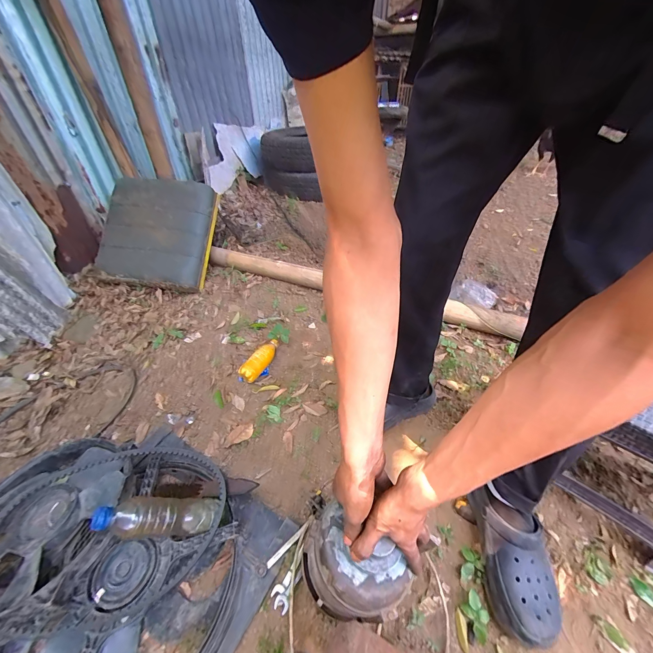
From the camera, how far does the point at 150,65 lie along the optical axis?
1365mm

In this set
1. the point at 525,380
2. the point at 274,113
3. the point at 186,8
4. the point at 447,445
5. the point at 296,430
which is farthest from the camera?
the point at 274,113

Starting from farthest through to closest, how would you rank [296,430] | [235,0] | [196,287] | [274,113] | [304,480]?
[274,113] > [235,0] > [196,287] > [296,430] > [304,480]

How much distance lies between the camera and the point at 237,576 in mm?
543

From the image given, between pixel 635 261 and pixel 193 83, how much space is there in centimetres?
212.4

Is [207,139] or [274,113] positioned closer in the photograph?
[207,139]

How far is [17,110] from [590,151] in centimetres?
158.3

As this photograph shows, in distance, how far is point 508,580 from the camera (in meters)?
0.507

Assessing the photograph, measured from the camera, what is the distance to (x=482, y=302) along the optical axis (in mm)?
1089

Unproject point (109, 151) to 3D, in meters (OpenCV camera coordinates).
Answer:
(-0.968, -0.780, 1.307)

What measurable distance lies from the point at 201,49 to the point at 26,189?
125.7 cm

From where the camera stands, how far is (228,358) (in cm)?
97.8

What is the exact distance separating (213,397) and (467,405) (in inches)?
29.15

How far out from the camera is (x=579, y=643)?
500 mm

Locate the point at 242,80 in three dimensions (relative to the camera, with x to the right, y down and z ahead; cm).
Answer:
(-56.0, -163.2, 194.8)

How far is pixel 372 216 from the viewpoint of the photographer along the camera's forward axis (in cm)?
26.7

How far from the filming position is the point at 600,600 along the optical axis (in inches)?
21.18

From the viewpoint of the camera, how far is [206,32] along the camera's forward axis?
5.314 ft

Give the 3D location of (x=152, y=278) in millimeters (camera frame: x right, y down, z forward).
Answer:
(-698, -191, 1180)

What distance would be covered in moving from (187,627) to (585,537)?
0.784 m

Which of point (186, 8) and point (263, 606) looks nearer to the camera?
point (263, 606)

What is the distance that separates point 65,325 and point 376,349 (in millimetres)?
1260
